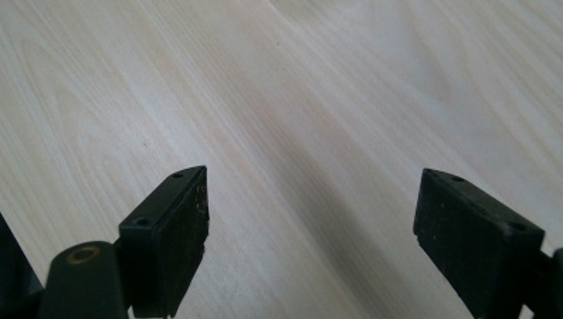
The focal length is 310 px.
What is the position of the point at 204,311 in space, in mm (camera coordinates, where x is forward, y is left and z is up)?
(163, 41, -81)

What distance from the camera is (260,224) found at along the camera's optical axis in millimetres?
164

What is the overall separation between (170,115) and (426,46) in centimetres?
14.4

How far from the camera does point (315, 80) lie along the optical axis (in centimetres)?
16.8

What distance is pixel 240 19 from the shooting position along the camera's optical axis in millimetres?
176

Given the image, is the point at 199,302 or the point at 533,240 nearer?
the point at 533,240

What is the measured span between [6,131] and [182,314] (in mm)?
154

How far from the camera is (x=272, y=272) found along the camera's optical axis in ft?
0.528

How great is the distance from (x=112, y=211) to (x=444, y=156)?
18.3 centimetres

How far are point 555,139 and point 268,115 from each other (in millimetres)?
144

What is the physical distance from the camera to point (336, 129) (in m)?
0.164

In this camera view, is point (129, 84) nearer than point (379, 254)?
No

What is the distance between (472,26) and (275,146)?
0.121 metres

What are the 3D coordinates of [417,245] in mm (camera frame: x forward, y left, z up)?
(154, -69, -44)

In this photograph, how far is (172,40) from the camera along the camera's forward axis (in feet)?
0.591

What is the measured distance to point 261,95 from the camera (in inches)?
6.71

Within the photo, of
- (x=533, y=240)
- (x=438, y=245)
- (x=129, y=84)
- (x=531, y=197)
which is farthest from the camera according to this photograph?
(x=129, y=84)

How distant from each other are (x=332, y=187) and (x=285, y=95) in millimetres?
56

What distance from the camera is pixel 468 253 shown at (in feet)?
0.242

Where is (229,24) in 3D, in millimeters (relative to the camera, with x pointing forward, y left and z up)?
(177, 30, 77)

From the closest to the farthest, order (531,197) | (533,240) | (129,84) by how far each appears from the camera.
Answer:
(533,240)
(531,197)
(129,84)

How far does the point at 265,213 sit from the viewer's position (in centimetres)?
16.4
